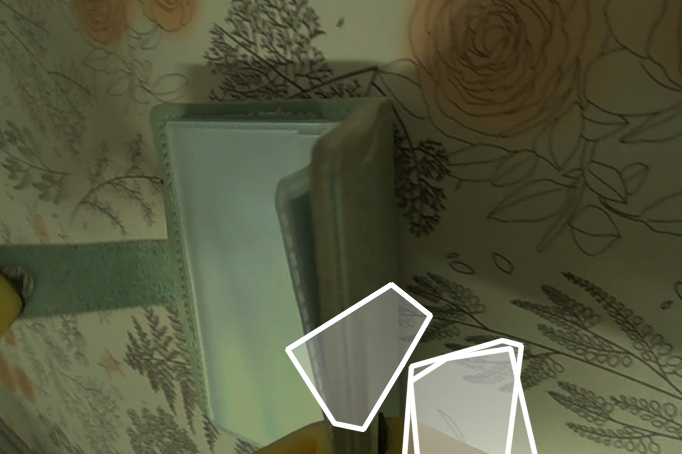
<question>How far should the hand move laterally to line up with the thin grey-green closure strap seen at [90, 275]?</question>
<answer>left 79mm</answer>
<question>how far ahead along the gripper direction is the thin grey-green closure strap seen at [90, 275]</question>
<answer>70mm</answer>
